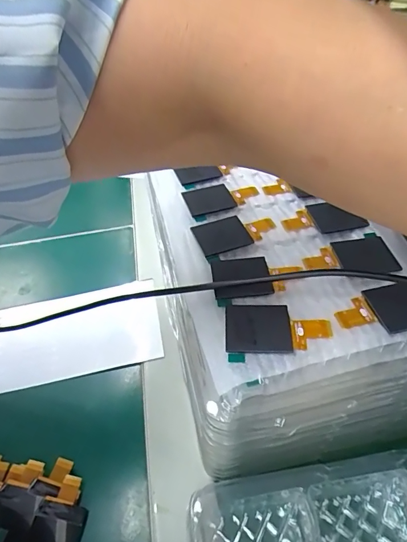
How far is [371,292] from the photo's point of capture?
0.683 feet

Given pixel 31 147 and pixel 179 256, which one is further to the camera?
pixel 179 256

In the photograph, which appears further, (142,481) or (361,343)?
(142,481)

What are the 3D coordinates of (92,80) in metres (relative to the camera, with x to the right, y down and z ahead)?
(-0.037, -0.064, 0.130)

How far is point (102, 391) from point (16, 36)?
31.9cm

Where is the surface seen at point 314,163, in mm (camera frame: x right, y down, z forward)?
(38, -37, 133)

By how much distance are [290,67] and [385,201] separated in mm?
55

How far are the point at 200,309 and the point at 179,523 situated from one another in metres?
0.13

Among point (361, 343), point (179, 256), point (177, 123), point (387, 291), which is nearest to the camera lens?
point (177, 123)

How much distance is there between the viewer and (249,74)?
0.13 meters

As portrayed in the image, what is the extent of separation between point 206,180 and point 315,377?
15.9cm

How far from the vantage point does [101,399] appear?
36.8 cm

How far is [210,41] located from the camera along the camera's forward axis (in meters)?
0.13

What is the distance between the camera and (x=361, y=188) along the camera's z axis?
0.437 feet

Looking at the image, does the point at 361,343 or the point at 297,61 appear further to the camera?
the point at 361,343

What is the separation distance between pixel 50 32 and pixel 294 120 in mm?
79

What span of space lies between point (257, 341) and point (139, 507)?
0.746 ft

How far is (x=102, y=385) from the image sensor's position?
1.219 ft

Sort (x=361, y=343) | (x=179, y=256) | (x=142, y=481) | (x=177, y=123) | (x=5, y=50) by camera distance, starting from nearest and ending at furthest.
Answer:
1. (x=5, y=50)
2. (x=177, y=123)
3. (x=361, y=343)
4. (x=179, y=256)
5. (x=142, y=481)

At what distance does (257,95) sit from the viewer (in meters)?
0.13

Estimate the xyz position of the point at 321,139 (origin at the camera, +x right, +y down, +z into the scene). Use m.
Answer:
(0.038, -0.043, 0.125)

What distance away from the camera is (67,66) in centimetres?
12.7

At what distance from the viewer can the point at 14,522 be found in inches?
8.82
